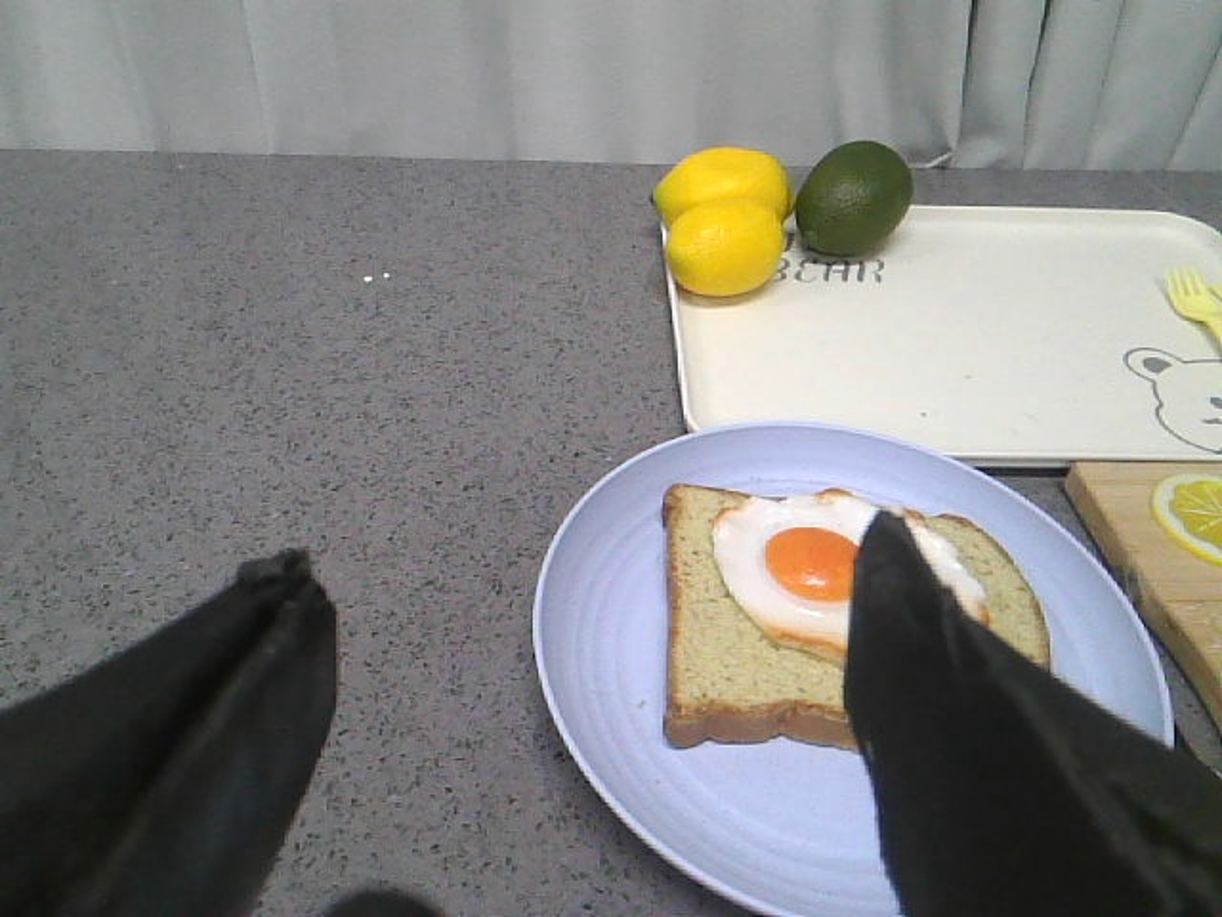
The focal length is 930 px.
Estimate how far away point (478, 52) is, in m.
0.674
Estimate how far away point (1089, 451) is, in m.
0.468
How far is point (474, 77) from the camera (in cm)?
68.5
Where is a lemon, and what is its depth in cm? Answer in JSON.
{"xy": [722, 243], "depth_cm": 54.1}
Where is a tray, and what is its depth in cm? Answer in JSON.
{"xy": [1007, 335], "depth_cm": 55.2}
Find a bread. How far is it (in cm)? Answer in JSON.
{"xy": [739, 686], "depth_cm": 32.9}
